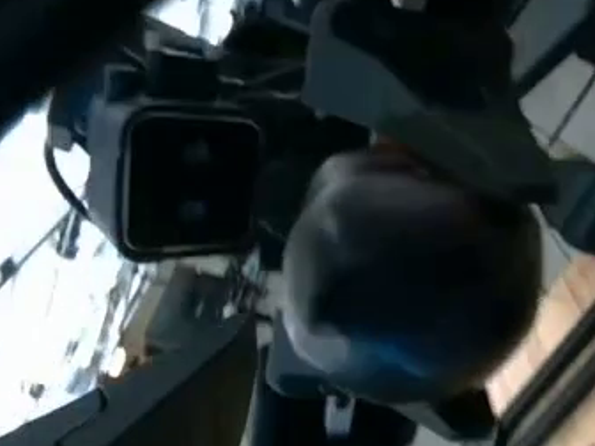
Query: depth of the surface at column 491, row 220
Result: 10.5cm.
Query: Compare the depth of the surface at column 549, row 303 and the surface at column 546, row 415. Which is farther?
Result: It's the surface at column 549, row 303.
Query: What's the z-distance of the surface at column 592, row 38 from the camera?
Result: Maybe 68.9cm.
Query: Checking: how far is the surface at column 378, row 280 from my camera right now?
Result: 10.7cm from the camera.
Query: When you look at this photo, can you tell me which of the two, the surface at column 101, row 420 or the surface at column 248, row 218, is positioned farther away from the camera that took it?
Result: Looks like the surface at column 248, row 218.
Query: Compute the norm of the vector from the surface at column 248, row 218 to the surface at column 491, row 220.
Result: About 10.3cm, straight-line.
